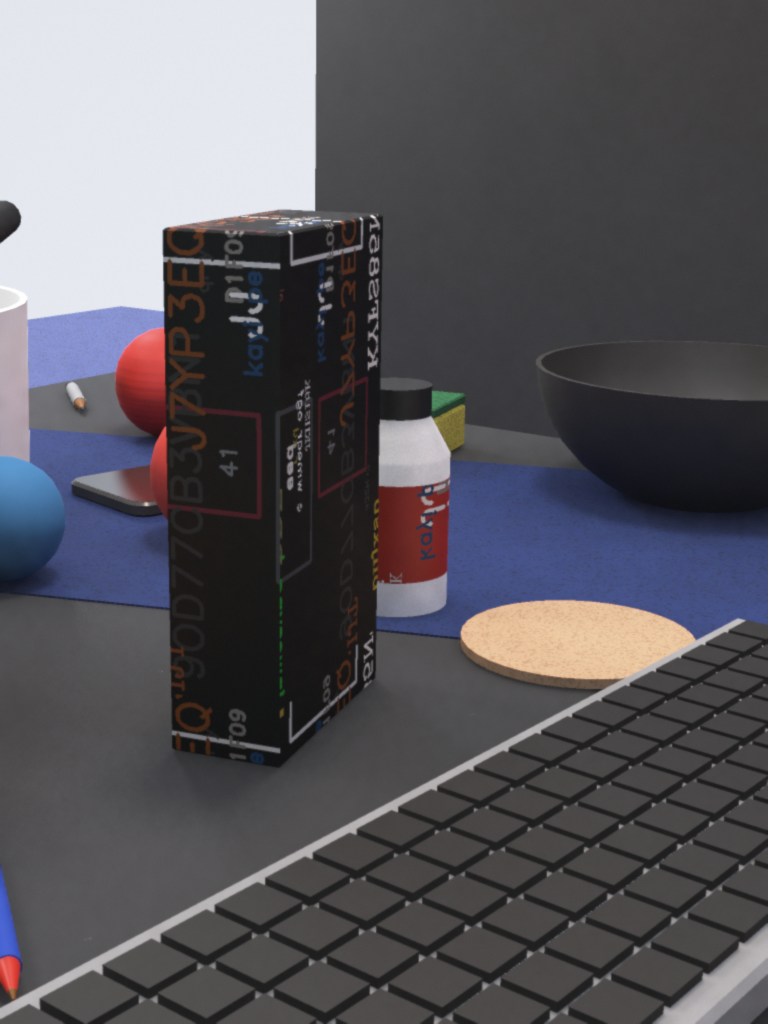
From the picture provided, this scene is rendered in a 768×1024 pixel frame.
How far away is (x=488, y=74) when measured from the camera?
1327 millimetres

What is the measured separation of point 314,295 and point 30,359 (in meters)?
5.336

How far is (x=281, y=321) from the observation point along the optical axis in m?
0.496

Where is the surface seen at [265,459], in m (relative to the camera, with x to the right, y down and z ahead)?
(-0.038, -0.017, 0.508)

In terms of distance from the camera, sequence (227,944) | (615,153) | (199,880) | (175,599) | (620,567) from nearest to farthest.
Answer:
(227,944), (199,880), (175,599), (620,567), (615,153)

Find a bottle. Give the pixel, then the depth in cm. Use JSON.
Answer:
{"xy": [411, 502], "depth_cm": 67.3}

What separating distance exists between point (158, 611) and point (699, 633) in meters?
0.232

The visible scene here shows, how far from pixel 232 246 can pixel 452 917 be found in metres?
0.216

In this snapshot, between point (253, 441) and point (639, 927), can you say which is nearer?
point (639, 927)

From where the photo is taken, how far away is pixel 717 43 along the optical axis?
3.973ft

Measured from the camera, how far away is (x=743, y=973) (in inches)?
15.25

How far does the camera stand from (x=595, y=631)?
25.98 inches

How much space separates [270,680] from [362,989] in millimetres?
168

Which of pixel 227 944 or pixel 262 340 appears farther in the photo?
pixel 262 340

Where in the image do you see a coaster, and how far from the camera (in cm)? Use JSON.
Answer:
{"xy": [570, 642], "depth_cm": 64.6}

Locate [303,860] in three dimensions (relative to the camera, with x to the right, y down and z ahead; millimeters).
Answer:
(-22, 95, 434)

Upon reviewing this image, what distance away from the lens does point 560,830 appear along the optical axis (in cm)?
45.5

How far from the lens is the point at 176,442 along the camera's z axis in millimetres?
518

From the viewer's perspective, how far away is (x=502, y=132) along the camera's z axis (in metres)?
1.331
